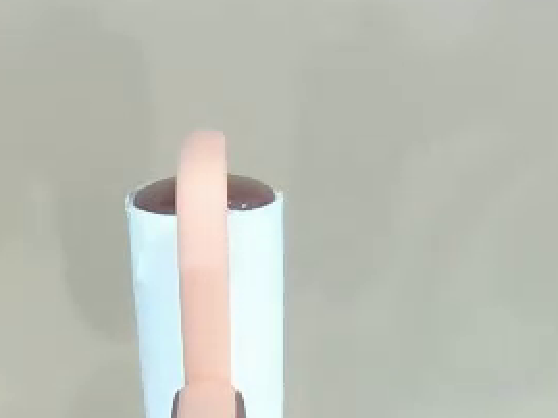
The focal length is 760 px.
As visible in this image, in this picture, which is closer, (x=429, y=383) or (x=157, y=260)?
(x=157, y=260)

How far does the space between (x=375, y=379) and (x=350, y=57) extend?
17.1 cm

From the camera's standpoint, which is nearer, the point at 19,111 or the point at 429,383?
the point at 19,111

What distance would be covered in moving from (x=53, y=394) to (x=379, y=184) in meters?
0.197

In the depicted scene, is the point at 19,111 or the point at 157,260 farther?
the point at 19,111

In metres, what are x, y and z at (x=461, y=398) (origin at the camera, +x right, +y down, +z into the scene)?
(0.108, 0.108, 0.425)

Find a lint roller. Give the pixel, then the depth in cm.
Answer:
(207, 302), 17.3 cm

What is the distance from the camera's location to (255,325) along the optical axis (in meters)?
0.201

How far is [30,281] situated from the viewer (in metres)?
0.322

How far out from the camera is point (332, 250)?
386mm

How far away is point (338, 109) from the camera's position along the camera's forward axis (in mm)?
386

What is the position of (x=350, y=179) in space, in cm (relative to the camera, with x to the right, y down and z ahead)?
(3.7, -1.5, 39.0)

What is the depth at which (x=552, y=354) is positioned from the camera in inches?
17.96

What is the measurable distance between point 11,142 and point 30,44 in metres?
0.045

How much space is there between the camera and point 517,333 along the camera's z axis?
442 mm

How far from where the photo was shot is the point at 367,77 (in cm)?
39.3

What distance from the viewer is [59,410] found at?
12.91 inches

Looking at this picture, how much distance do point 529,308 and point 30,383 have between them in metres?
0.295
